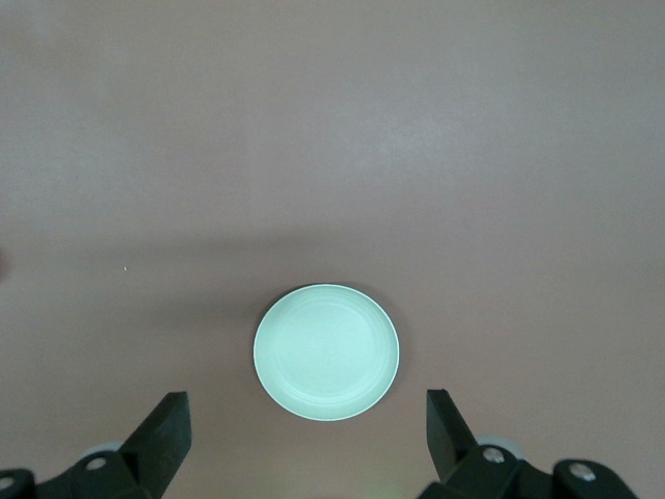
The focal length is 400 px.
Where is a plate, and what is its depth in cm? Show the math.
Location: (326, 345)
Endpoints: (254, 352), (398, 352)
Apparent size = 398 - 254 = 144 px
Actual size: about 22.4 cm
Distance = focal length * actual size / apparent size = 400 * 22.4 / 144 = 62.2 cm
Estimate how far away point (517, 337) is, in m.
0.633
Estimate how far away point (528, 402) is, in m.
0.653
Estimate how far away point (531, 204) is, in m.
0.594
